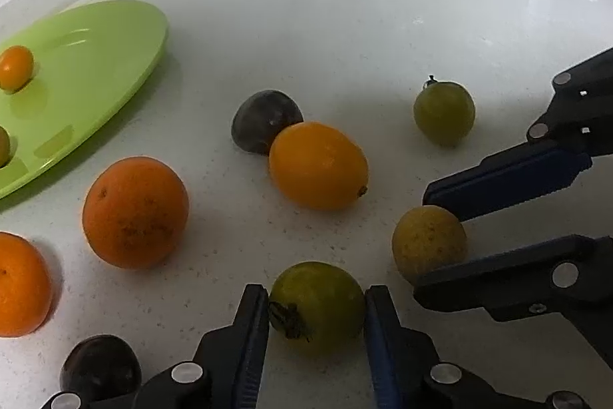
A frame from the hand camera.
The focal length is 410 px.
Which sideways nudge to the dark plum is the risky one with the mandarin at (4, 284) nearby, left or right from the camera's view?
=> Left.
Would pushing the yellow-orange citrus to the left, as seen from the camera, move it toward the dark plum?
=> Yes.
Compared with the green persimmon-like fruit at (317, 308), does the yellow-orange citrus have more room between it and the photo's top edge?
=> No.
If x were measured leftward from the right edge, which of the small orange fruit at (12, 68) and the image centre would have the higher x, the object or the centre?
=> The object.
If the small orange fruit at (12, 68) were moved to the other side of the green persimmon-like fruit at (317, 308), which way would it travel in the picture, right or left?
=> Right.
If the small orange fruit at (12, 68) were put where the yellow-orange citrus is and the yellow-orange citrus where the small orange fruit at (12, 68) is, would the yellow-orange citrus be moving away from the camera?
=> Yes.
